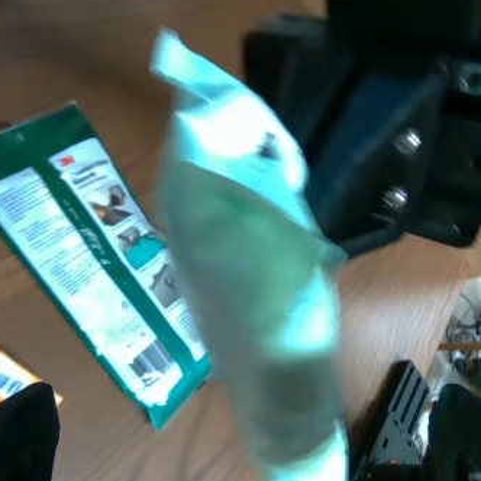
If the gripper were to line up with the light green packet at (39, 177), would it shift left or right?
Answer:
Left
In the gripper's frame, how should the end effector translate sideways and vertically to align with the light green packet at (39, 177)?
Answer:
185 mm to the left; 64 mm down
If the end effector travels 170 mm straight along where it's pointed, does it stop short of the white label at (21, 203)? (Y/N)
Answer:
Y
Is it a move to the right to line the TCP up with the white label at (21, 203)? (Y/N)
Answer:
N
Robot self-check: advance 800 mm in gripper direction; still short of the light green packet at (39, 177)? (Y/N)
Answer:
N
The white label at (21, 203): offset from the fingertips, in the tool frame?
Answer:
195 mm to the left; 80 mm down; 316 mm forward
